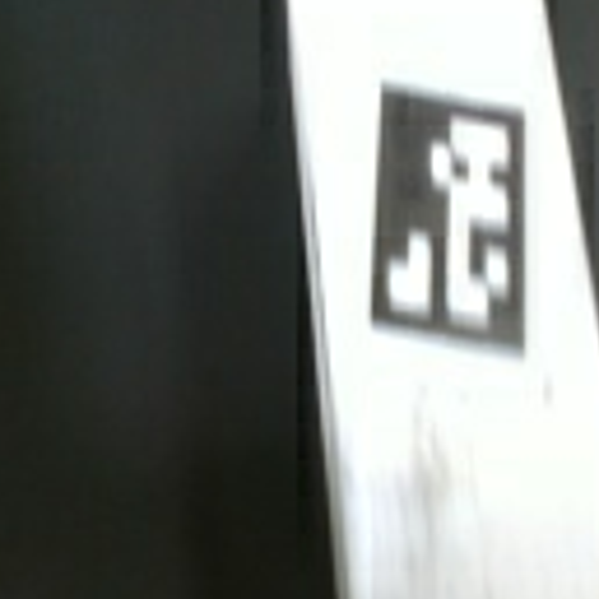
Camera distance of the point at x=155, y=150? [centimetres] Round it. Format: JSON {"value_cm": 14}
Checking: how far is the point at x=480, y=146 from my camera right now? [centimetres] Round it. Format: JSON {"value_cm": 9}
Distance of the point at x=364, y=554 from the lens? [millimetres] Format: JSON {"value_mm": 83}
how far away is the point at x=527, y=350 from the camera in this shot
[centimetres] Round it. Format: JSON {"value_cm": 9}
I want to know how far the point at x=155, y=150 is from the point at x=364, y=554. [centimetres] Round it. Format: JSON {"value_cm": 7}
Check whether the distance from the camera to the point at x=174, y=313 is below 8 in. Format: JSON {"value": true}
